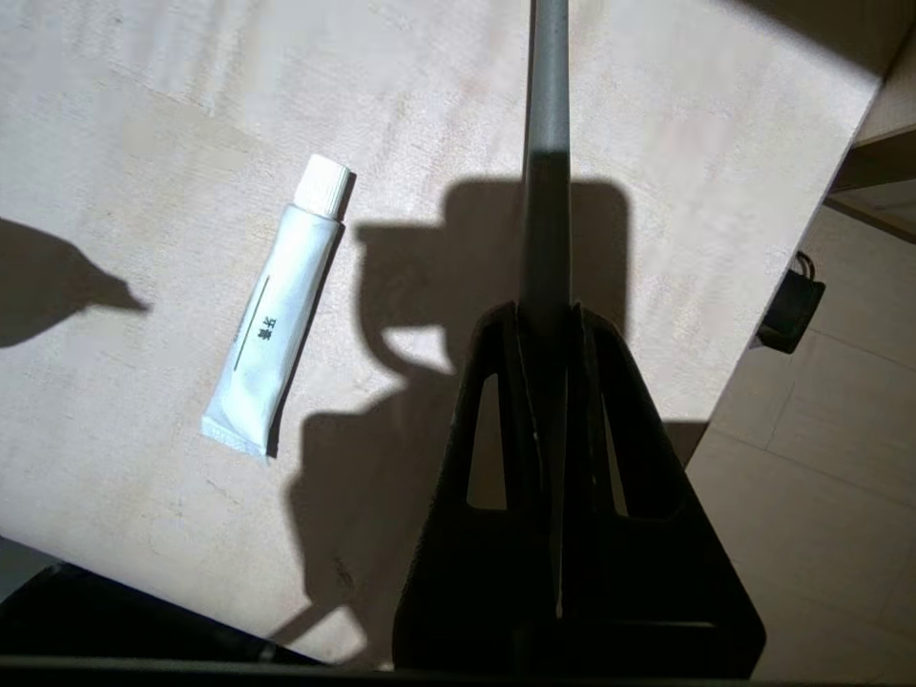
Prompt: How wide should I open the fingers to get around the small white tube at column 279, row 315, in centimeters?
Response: ~1.5 centimeters

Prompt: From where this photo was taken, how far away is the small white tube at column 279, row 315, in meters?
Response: ~0.139 meters

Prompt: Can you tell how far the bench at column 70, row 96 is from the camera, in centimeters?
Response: ~14.1 centimeters

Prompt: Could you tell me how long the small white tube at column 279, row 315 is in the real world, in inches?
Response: ~2.9 inches

